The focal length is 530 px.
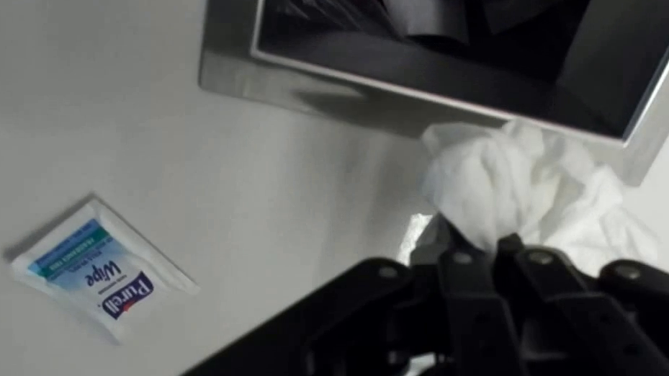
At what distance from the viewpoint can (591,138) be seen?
213 mm

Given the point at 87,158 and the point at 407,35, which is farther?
the point at 407,35

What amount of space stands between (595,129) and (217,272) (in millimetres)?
176

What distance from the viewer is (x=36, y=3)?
18.4 cm

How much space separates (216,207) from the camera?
22.4 cm

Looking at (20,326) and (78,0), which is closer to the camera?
(78,0)

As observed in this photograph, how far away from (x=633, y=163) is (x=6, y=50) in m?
0.246

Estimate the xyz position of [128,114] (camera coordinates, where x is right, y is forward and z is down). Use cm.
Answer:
(-7.6, 20.3, -2.7)

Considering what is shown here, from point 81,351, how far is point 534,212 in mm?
219

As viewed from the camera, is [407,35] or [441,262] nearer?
[441,262]

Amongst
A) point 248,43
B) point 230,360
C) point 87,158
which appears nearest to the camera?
point 230,360

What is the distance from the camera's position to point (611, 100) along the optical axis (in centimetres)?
22.8

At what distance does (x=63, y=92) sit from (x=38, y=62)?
0.49 inches

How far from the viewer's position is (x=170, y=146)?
210 mm

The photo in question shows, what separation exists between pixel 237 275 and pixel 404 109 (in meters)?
0.106

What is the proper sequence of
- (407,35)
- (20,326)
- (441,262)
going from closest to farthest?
1. (441,262)
2. (20,326)
3. (407,35)

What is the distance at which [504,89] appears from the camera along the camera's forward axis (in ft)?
0.790

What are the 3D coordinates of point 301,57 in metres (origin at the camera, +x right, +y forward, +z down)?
(-0.012, 0.199, -0.049)

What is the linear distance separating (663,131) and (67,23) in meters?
0.233

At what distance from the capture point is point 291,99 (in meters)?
0.201

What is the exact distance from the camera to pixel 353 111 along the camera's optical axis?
20.5cm

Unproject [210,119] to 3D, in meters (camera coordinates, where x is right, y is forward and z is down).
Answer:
(-0.047, 0.205, -0.026)

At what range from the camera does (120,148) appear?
0.689 feet
